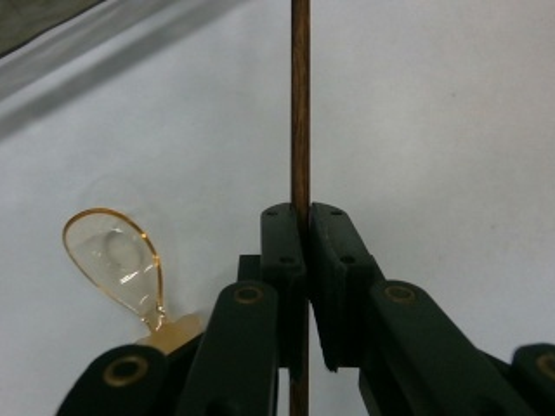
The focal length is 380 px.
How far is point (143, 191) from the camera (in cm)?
14.2
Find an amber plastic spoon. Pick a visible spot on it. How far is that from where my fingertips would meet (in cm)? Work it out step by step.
Where the fingertips would meet: pixel (304, 229), depth ≈ 11.2 cm
Amber plastic spoon: pixel (115, 260), depth ≈ 14.1 cm
Ahead = object depth - fingertip depth = 14.1 - 11.2 = 2.9 cm
Right of the fingertips ≈ -6.9 cm
Down from the fingertips ≈ 1.3 cm
Straight-line distance = √(ahead² + right² + down²) = √(2.9² + (-6.9)² + 1.3²) = 7.6 cm
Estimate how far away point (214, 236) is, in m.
0.144
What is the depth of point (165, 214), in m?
0.142
